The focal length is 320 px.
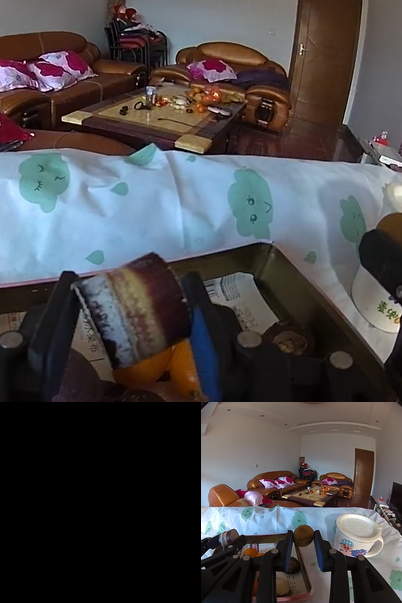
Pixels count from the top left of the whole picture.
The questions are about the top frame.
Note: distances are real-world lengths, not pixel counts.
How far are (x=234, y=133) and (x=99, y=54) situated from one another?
2.281 m

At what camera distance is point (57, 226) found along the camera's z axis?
218 millimetres

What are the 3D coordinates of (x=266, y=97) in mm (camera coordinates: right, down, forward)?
(709, -1041, 3087)

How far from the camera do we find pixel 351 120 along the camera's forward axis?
12.916 feet

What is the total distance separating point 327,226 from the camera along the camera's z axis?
0.946ft

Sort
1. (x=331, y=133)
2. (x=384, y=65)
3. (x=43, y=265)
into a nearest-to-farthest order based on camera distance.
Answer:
(x=43, y=265) → (x=384, y=65) → (x=331, y=133)

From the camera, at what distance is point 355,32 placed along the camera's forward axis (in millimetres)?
3471

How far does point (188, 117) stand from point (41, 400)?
5.683ft

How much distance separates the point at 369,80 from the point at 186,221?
13.395ft

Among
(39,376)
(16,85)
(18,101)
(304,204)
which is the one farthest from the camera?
(16,85)

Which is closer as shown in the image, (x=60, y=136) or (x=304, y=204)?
(x=304, y=204)

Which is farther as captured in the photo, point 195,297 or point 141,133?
point 141,133

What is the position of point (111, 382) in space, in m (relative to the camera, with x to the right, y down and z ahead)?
(-0.044, 0.099, 0.147)

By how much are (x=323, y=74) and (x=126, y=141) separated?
11.402 feet

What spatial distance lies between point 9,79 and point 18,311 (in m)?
2.234

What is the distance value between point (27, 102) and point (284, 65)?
3.304 meters

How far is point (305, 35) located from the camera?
3.648 metres

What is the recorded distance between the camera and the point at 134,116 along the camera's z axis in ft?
5.294

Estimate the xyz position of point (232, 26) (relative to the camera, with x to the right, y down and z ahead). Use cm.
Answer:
(52.7, -227.9, 372.9)

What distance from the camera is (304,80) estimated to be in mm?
3922

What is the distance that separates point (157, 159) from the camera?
27.6 cm

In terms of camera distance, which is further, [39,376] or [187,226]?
[187,226]

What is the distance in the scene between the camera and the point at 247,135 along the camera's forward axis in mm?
3135
